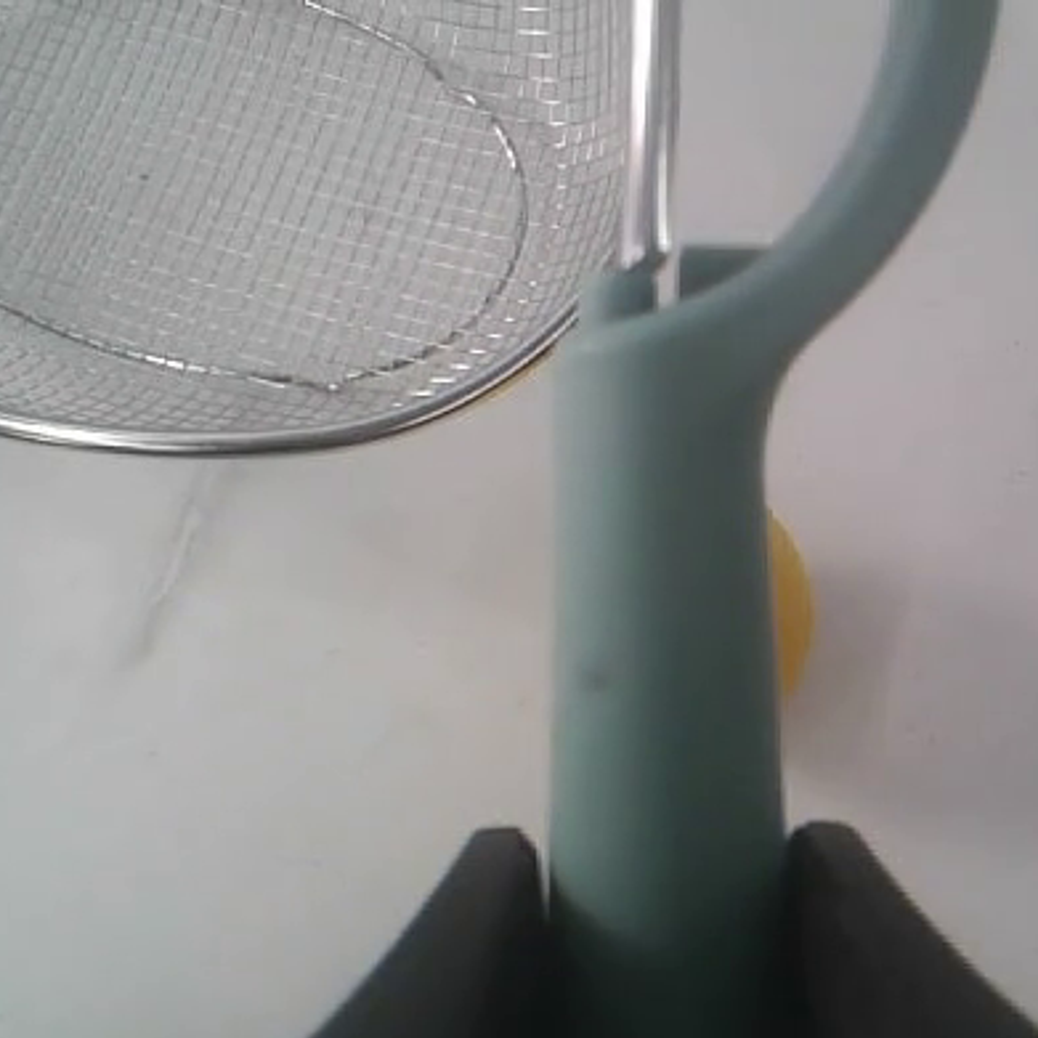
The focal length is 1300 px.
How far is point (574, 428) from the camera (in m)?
0.115
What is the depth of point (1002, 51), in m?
0.405
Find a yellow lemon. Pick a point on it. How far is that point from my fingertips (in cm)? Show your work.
Where the fingertips would meet: pixel (661, 944), depth ≈ 12.0 cm
Yellow lemon: pixel (795, 609), depth ≈ 32.9 cm
Forward = object depth - fingertip depth = 32.9 - 12.0 = 20.9 cm
Right of the fingertips ≈ 3.7 cm
Down from the fingertips ≈ -2.5 cm
Total distance = √(forward² + right² + down²) = √(20.9² + 3.7² + (-2.5)²) = 21.4 cm
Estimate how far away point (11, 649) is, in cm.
37.2
